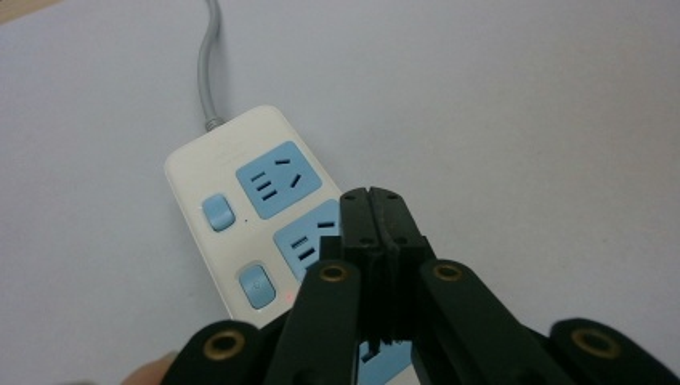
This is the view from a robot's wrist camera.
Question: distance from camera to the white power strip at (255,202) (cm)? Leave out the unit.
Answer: 16.8

